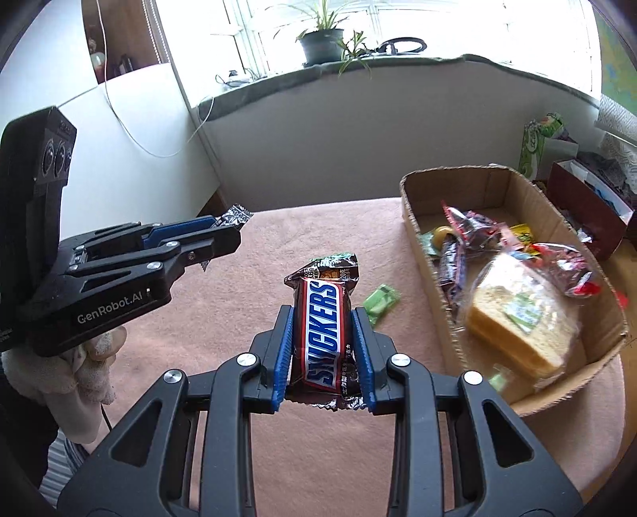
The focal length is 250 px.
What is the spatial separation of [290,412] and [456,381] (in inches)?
5.90

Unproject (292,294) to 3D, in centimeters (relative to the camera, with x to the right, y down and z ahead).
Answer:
(-2.9, 4.6, 25.7)

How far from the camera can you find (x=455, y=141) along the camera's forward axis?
2.068ft

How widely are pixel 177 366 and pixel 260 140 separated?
27.38 inches

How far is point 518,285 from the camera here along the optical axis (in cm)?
15.4

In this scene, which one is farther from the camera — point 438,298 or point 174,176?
point 174,176

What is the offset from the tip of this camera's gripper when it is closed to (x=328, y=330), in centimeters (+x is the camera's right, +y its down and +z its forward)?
(0.3, -0.1, -2.4)

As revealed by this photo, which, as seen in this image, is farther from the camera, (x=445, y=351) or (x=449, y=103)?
(x=449, y=103)

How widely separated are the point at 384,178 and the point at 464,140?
30.2 centimetres

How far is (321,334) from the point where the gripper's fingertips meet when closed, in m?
0.03

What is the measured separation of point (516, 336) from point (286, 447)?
0.19 meters

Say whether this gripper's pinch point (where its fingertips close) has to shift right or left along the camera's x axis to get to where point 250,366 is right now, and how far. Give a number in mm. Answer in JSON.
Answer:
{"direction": "left", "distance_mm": 24}

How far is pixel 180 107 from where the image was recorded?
0.61 m

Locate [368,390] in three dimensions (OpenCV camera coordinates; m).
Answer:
(0.016, 0.045, 0.069)

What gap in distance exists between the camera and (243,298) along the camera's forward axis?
268 millimetres

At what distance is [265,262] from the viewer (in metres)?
0.30

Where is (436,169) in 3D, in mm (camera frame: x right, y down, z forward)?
(137, -96, 254)

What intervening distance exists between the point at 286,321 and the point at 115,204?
0.58 m

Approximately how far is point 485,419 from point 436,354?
0.483 ft

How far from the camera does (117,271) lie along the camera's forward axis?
3.35 inches

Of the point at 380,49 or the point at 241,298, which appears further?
the point at 380,49

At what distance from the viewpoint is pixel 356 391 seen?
96 mm

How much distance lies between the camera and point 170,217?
2.010ft

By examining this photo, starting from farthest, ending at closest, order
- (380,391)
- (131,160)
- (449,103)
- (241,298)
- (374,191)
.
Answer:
(374,191), (449,103), (131,160), (241,298), (380,391)

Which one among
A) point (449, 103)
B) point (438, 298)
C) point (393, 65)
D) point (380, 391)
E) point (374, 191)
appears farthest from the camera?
point (374, 191)

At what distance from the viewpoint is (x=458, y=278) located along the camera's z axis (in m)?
0.19

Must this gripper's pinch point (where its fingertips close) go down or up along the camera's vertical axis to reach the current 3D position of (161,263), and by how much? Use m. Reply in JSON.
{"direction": "up", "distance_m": 0.031}
